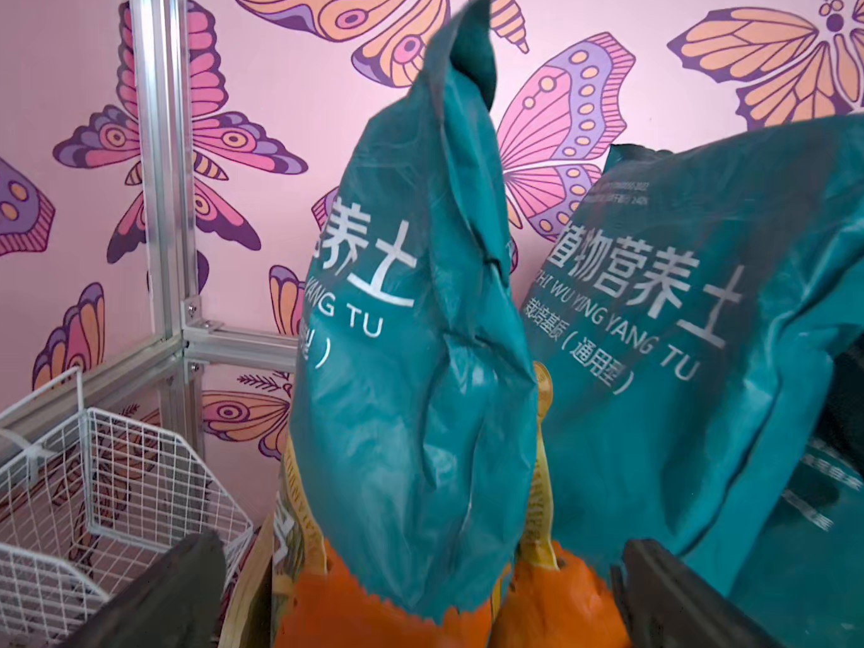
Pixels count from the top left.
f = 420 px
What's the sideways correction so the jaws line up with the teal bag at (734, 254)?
Right: 0.114 meters.
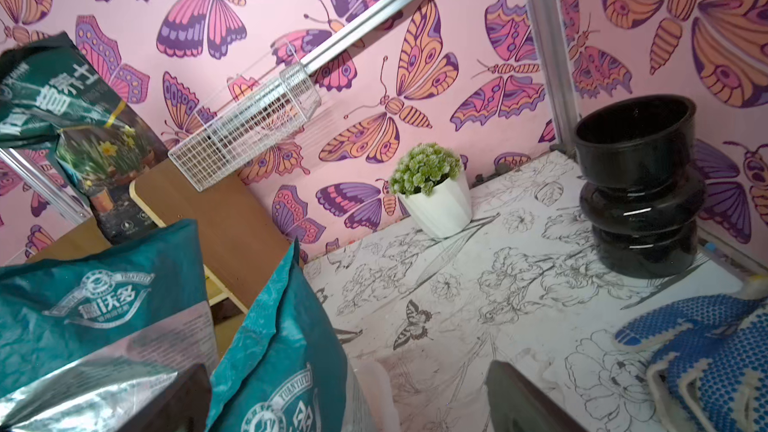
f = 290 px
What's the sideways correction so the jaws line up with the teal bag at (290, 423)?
Left: 0.034 meters.
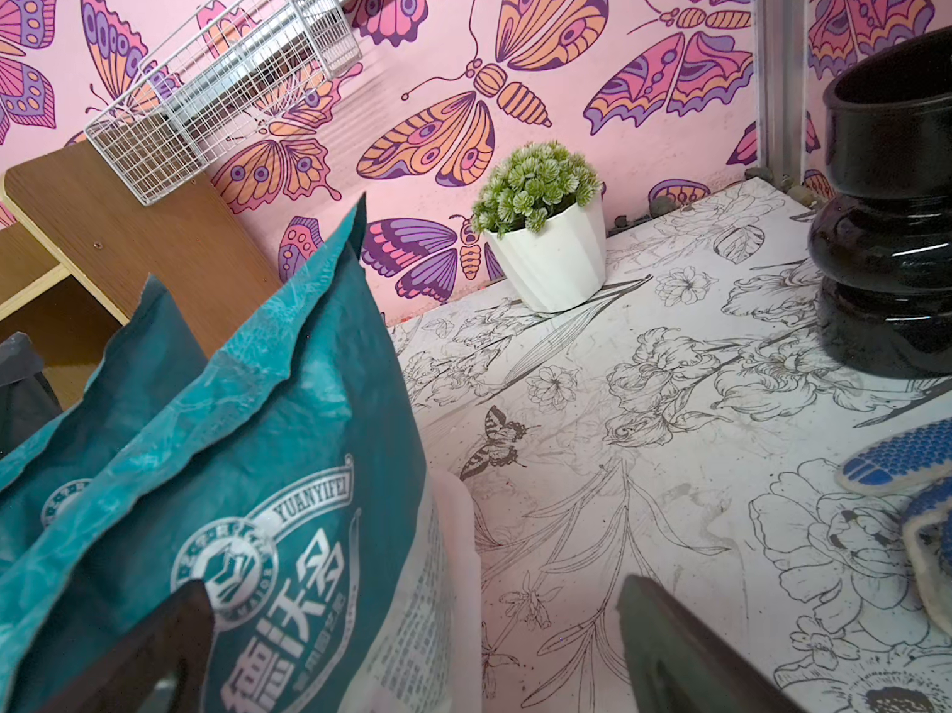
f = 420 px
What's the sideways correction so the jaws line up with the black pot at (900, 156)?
Right: 0.259 meters.
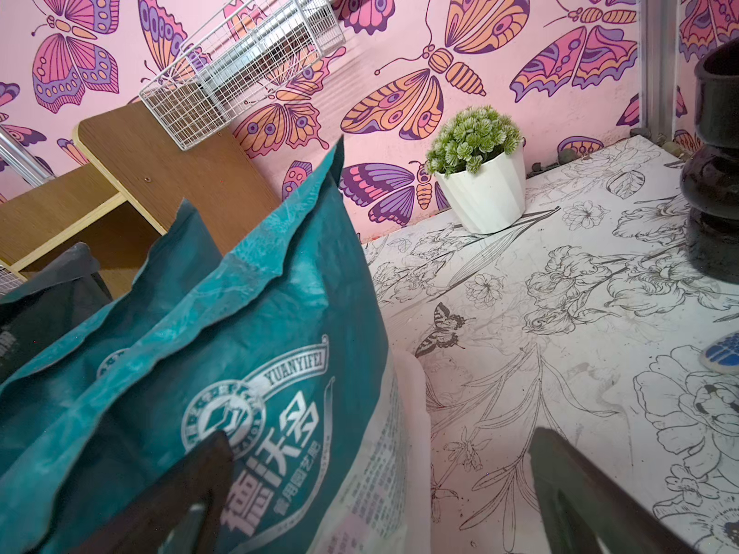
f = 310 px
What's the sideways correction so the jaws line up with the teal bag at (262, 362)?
Left: 0.040 meters.
